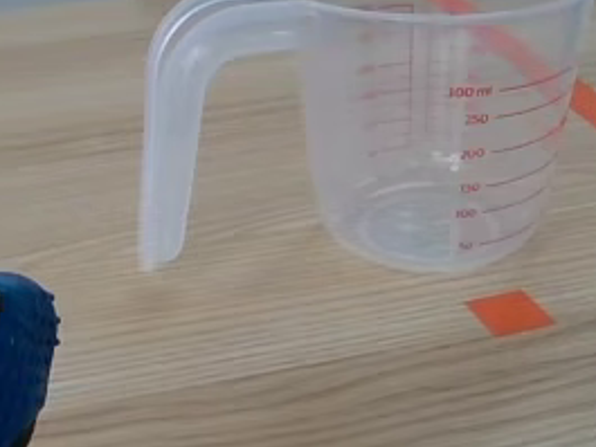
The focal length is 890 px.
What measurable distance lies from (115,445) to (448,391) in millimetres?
90

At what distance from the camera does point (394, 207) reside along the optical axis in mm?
276

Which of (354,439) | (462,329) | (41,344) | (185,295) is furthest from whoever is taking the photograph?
(185,295)

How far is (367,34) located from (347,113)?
0.086 ft

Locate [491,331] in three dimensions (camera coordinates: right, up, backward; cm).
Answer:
(5.7, -3.2, -25.8)

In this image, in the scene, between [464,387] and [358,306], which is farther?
[358,306]

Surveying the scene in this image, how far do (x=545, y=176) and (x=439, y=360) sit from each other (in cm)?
7.5

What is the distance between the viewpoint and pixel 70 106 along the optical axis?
0.434 m

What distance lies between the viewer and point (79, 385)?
25.2cm

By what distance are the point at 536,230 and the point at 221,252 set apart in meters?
0.108

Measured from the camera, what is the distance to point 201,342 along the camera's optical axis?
265 mm

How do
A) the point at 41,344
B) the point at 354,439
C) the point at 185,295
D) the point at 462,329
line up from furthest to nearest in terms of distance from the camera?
the point at 185,295 > the point at 462,329 > the point at 354,439 > the point at 41,344

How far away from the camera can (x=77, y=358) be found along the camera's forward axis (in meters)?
0.263

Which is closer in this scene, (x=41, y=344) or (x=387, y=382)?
(x=41, y=344)

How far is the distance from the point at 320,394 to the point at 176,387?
0.041 meters

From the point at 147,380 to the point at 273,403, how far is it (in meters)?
0.039

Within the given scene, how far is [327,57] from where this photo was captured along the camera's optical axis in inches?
9.97

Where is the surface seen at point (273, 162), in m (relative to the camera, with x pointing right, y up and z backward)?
(-0.010, 0.024, -0.366)

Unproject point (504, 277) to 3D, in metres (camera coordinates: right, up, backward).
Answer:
(0.066, -0.018, -0.282)

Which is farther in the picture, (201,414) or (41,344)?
(201,414)

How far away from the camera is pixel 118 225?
0.332 meters

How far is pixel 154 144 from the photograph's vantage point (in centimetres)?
27.2

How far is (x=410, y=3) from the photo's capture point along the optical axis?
0.307 metres
